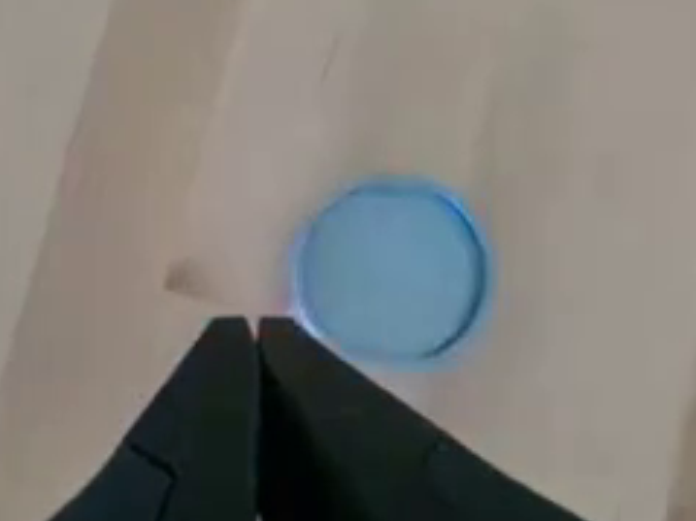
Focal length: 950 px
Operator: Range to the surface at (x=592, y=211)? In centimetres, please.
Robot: ~36.4 centimetres.
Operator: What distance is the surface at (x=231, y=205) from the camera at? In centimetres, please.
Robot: ~33.9 centimetres.
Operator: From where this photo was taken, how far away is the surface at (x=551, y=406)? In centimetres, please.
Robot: ~35.7 centimetres.
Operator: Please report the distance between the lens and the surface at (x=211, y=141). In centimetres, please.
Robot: ~33.9 centimetres.
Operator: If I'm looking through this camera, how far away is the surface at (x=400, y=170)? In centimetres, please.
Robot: ~35.2 centimetres.
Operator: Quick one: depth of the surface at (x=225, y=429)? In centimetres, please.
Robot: ~7.7 centimetres.
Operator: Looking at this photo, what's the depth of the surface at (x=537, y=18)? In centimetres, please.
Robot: ~36.5 centimetres.
